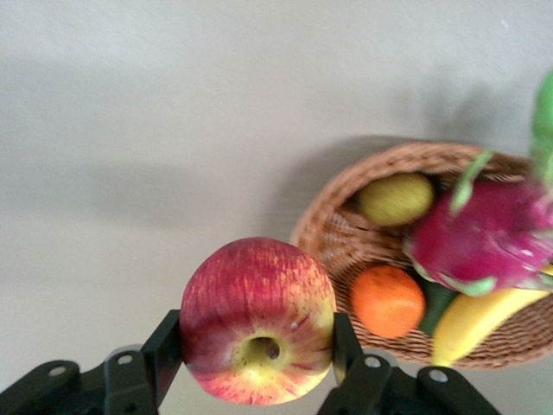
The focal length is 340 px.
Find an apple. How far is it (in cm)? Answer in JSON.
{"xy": [257, 309], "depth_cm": 12.7}
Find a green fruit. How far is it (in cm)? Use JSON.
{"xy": [396, 199], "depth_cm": 29.3}
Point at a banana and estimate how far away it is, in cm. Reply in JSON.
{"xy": [469, 320], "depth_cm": 31.5}
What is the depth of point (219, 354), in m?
0.131
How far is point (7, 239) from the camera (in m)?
0.383
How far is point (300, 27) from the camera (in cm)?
29.8
